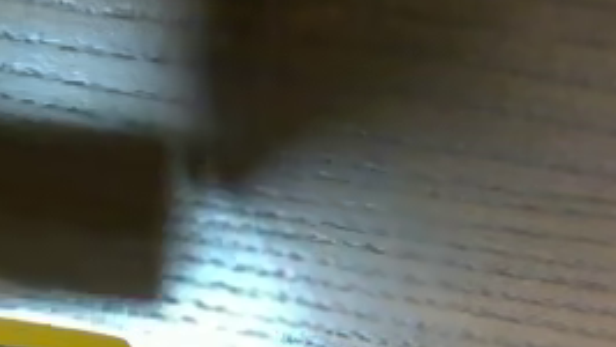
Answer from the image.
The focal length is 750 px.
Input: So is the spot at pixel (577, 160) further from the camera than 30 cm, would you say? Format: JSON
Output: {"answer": false}
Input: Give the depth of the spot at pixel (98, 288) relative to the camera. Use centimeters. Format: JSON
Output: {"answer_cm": 12.1}
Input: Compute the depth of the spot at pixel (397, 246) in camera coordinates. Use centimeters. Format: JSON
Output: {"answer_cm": 12.1}
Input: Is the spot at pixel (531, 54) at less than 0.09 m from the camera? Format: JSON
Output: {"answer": false}
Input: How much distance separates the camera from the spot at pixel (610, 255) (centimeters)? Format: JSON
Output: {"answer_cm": 12.2}
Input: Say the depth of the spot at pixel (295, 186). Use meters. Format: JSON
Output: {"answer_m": 0.116}
